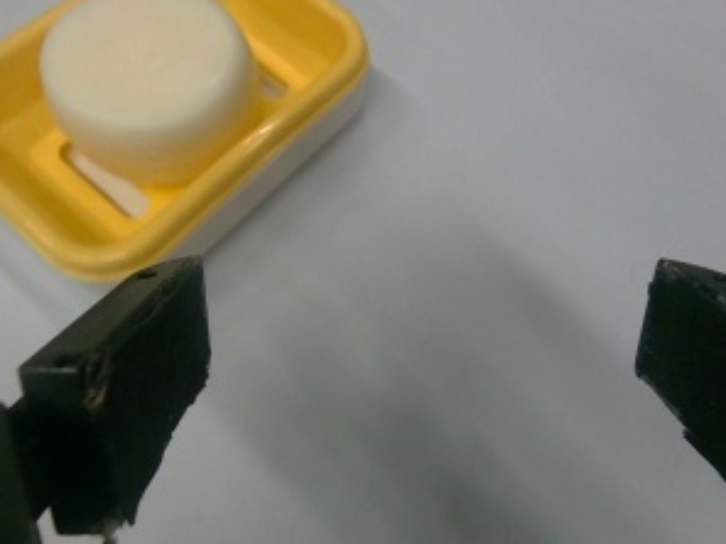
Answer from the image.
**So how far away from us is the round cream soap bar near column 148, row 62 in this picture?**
It's 0.162 m away.

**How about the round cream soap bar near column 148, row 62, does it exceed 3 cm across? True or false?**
True

